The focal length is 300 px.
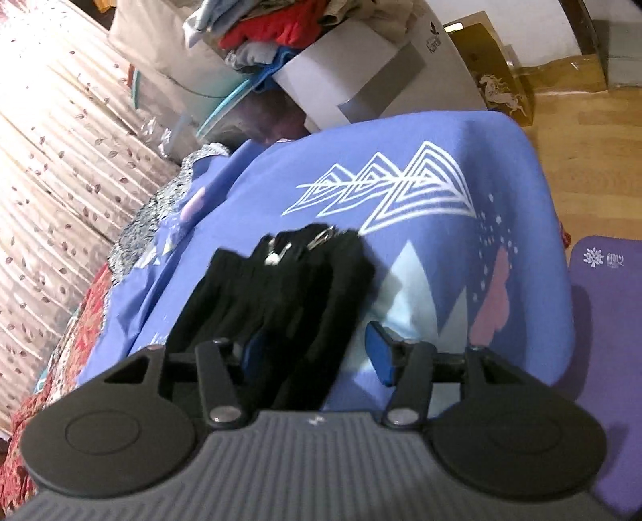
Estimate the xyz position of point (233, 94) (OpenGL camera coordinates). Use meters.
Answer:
(-0.175, 0.359, -0.516)

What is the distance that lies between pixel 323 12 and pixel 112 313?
2.371ft

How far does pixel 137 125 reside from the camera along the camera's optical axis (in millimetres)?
1192

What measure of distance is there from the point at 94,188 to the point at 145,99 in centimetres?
46.9

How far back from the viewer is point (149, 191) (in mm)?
1299

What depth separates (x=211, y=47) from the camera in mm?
432

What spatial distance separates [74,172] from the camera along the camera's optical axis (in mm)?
1045

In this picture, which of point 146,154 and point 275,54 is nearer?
point 275,54

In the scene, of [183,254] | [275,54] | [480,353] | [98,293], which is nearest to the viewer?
[480,353]

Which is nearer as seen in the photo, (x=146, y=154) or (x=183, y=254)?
(x=183, y=254)

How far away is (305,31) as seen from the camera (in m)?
0.323

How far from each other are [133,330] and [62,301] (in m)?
0.982

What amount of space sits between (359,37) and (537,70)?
107.9cm

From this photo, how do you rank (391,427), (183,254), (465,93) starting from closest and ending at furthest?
(391,427)
(465,93)
(183,254)

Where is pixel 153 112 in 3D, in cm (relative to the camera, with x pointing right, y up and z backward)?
(-77.6, 76.7, -113.7)

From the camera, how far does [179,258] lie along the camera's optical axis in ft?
2.011

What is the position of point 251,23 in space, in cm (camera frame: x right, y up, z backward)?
(-10.4, 37.2, -33.5)

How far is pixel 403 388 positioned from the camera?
0.073 metres

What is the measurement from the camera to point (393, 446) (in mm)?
53

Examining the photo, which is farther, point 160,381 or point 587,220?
point 587,220

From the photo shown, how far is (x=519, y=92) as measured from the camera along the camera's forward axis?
2.551 feet

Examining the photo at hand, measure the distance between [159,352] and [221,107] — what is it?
25.32 inches

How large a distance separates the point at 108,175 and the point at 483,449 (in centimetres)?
160.1
